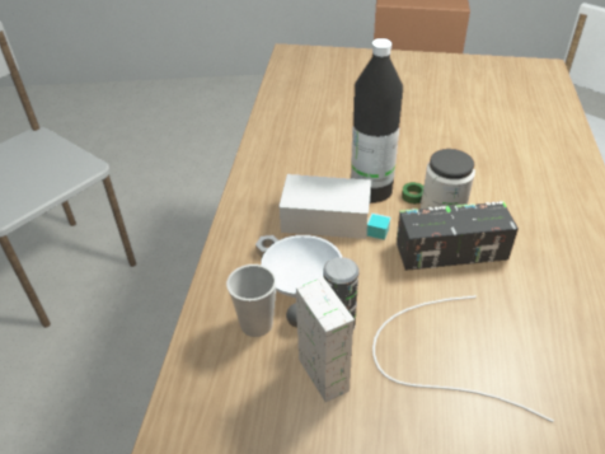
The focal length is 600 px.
Estimate, in the real 3D scene, the distance from the bottle at (376, 122) to the box at (324, 206). In centimeters, please. Round it. Write numbers in words.
eighteen centimetres
How far away does the bottle at (376, 122) sit from the point where this was shot, in centimeters? Round it. Write numbers in words.
one hundred seven centimetres
For the spot at (271, 174) and the bowl at (298, 261), how much farther from the camera is the first, in centimeters? Round it. Write numbers in words.
twenty centimetres
How far does the block at (378, 227) lie from the point of view of this shot, in centimeters? Round it. Write numbers in words.
one hundred nine centimetres
